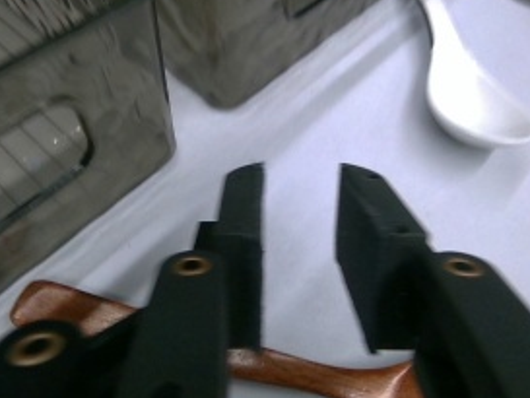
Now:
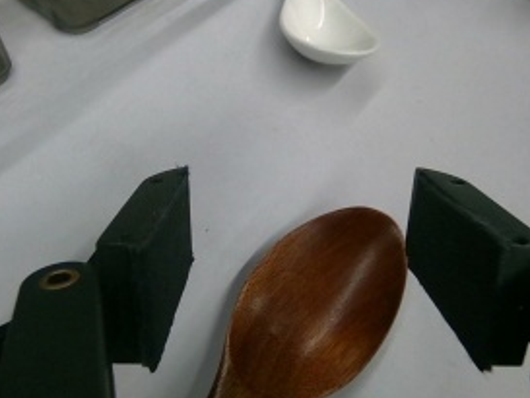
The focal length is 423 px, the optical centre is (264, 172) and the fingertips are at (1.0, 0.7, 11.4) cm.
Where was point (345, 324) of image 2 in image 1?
out of view
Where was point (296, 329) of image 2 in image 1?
out of view
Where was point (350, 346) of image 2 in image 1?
out of view
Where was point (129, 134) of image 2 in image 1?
[287, 218]
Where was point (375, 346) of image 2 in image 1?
out of view
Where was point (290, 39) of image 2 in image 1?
[439, 120]
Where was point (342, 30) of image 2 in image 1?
[496, 113]
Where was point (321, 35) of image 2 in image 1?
[473, 118]
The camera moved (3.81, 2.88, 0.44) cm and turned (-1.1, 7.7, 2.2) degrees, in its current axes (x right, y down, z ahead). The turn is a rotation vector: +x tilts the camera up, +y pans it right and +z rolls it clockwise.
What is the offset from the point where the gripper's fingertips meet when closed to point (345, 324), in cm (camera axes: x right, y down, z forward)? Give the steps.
In image 1: out of view, so can't triangulate
Depth by eye ~ 12.2 cm
Right of the camera = (x - centre x) * depth / focal length = (345 - 264) * 12.2 / 423 = 2.3 cm
Down from the camera = (y - centre y) * depth / focal length = (324 - 172) * 12.2 / 423 = 4.4 cm
Offset = (right, down, depth) - fingertips = (2.3, 4.4, 12.2) - (1.0, 0.7, 11.4) = (1.3, 3.7, 0.8) cm
Between the fingers? no
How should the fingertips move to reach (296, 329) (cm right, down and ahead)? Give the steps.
In image 1: out of view, so can't triangulate
Depth by eye ~ 11.9 cm
Right of the camera = (x - centre x) * depth / focal length = (296 - 264) * 11.9 / 423 = 0.9 cm
Down from the camera = (y - centre y) * depth / focal length = (329 - 172) * 11.9 / 423 = 4.4 cm
Offset = (right, down, depth) - fingertips = (0.9, 4.4, 11.9) - (1.0, 0.7, 11.4) = (-0.1, 3.7, 0.5) cm
Between the fingers? no
